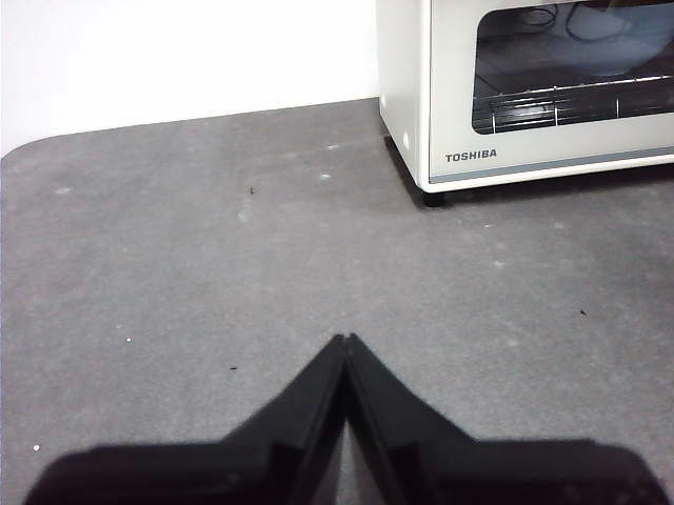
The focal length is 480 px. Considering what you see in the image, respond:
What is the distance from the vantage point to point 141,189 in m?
0.505

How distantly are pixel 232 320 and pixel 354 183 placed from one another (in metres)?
0.213

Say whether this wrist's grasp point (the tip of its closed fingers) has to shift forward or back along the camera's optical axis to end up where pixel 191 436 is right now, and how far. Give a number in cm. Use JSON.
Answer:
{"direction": "forward", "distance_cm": 12.5}

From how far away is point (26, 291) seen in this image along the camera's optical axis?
36.7cm

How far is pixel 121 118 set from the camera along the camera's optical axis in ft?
2.210

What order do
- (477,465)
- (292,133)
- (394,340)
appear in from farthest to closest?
1. (292,133)
2. (394,340)
3. (477,465)

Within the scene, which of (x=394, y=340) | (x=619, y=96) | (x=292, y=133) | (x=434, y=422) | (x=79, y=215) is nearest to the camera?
(x=434, y=422)

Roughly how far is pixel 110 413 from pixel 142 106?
52.1 centimetres

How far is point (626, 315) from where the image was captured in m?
0.294

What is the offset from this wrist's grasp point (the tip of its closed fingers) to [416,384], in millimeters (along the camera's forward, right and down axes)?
(140, 38, 43)

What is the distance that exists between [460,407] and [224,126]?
1.725 feet

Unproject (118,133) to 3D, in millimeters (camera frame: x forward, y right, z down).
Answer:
(663, -312, -166)

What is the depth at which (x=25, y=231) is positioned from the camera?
1.469 feet

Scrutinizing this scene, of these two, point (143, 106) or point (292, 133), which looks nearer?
point (292, 133)

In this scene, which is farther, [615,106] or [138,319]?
[615,106]

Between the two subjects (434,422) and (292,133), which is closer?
(434,422)

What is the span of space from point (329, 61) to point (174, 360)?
509 mm

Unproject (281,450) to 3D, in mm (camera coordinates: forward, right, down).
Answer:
(61, -8, 25)

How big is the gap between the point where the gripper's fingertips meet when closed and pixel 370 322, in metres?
0.186

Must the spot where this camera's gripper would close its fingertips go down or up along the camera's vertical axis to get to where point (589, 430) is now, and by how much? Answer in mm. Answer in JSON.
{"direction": "down", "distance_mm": 56}

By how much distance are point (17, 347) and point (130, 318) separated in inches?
2.80

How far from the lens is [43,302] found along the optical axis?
35.3cm

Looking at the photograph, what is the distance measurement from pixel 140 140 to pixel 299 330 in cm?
44.9

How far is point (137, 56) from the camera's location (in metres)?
0.633

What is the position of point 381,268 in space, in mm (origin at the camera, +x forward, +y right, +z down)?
(356, 27, 12)

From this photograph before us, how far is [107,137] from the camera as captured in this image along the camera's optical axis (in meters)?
0.654

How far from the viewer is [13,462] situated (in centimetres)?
24.3
